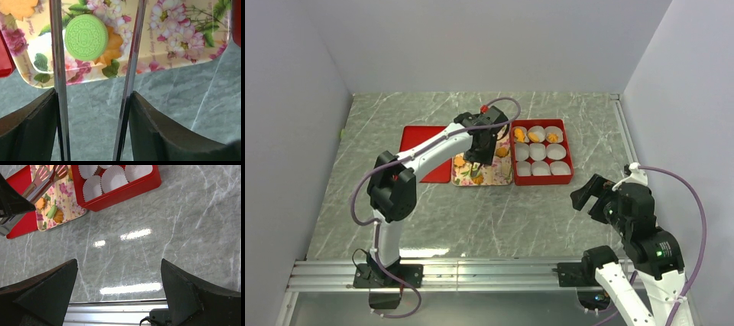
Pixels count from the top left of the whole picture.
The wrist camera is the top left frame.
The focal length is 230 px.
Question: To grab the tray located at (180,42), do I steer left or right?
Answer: Should be right.

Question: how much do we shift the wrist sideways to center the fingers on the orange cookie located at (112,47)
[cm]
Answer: For the orange cookie located at (112,47): 1.3 centimeters right.

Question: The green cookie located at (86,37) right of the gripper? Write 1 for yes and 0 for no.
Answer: 0

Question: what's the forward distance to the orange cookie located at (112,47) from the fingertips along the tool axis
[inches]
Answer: The orange cookie located at (112,47): 3.1 inches.

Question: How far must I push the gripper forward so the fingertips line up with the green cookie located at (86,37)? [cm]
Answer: The green cookie located at (86,37) is 7.8 centimeters ahead.

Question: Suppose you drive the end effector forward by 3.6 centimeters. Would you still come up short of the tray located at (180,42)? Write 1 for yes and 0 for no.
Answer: 1

